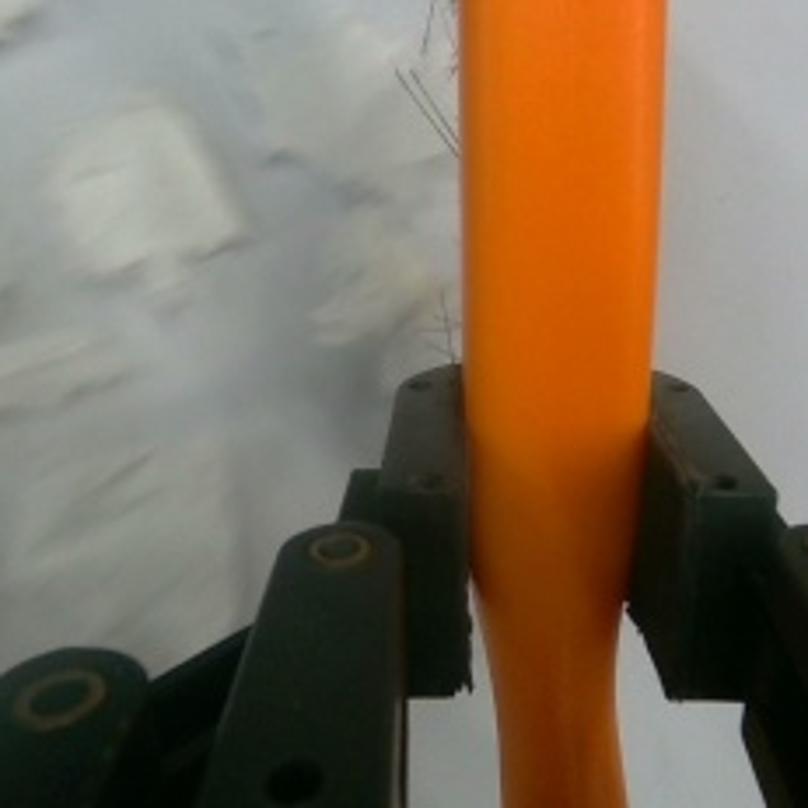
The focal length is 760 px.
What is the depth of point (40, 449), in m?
0.18
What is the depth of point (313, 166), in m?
0.21
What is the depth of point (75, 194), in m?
0.19
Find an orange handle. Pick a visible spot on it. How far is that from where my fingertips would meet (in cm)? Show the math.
Where the fingertips would meet: pixel (534, 431), depth ~ 11.2 cm
Orange handle: pixel (561, 26), depth ~ 7.5 cm
Forward = object depth - fingertip depth = 7.5 - 11.2 = -3.7 cm
Right of the fingertips ~ 0.0 cm
Down from the fingertips ~ -4.2 cm
Straight-line distance = sqrt(forward**2 + right**2 + down**2) = sqrt((-3.7)**2 + 0.0**2 + (-4.2)**2) = 5.6 cm
